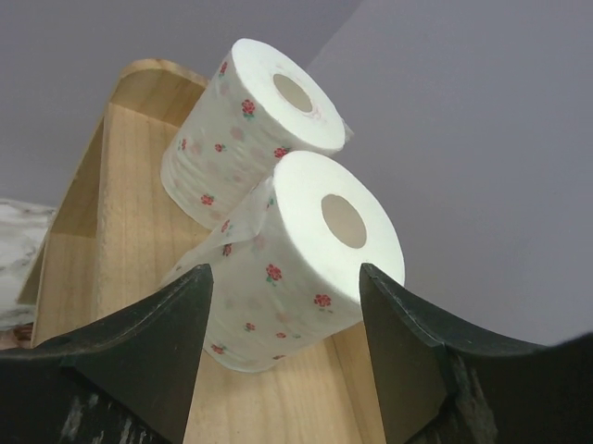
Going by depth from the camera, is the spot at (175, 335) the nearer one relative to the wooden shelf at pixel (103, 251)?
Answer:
yes
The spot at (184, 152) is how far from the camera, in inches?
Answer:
10.7 inches
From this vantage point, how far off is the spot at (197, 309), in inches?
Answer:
5.0 inches
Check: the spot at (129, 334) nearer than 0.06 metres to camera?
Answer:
no
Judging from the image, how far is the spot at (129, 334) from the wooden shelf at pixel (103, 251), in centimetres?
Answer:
17.8 centimetres
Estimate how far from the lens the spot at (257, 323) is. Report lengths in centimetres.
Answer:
21.3 centimetres
